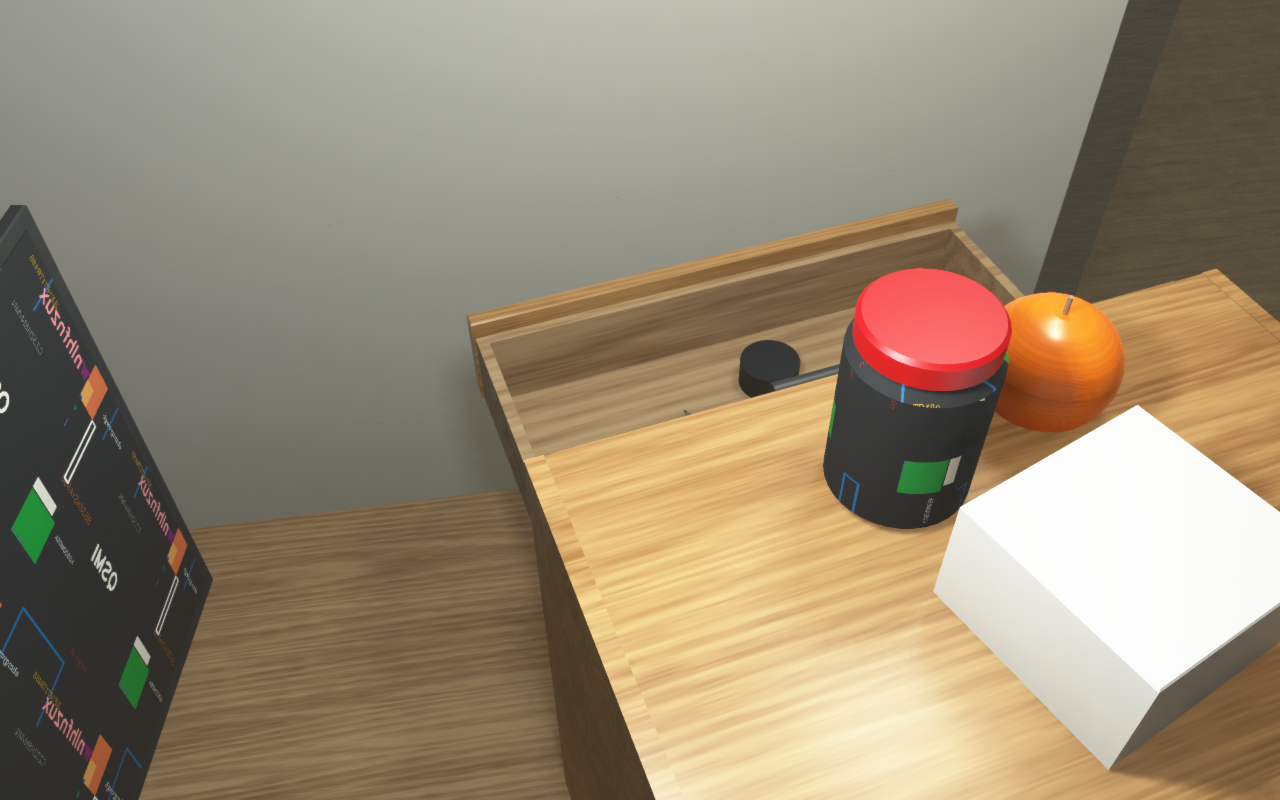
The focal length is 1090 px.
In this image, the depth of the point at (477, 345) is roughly 759 mm.
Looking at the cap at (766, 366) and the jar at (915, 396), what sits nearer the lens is the jar.
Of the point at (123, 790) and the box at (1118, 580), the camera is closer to the box at (1118, 580).
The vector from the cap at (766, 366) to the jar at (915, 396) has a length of 349 mm.
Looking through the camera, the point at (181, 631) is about 712 mm away.
